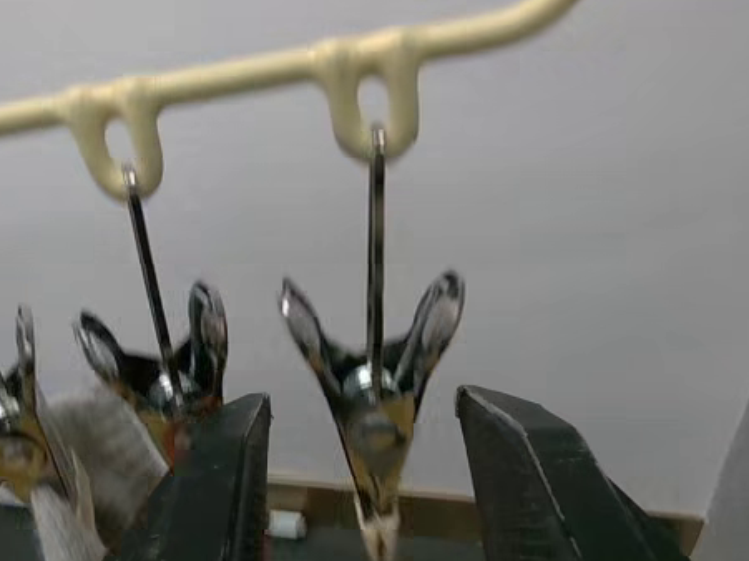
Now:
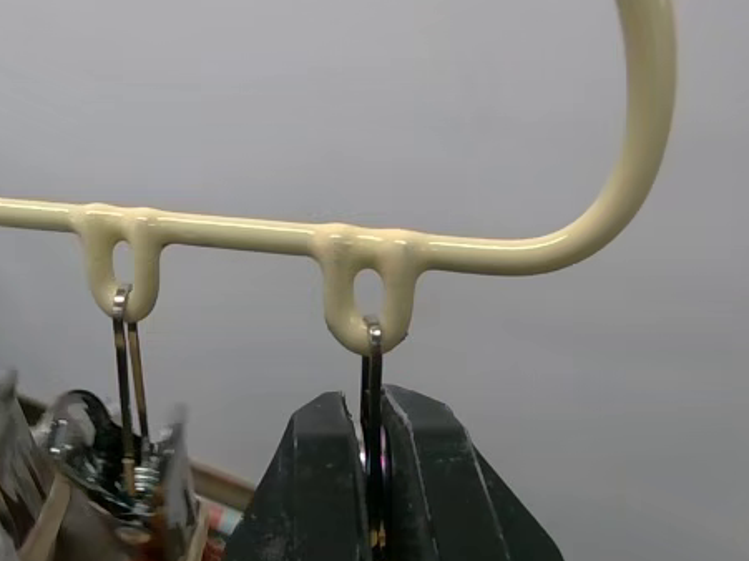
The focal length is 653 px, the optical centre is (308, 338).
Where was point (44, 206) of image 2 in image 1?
moved
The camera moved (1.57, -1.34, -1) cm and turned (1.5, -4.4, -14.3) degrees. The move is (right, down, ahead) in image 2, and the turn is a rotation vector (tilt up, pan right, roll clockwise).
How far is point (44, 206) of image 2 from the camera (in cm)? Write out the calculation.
In image 1: it moved, so can't triangulate
Depth: about 12.8 cm
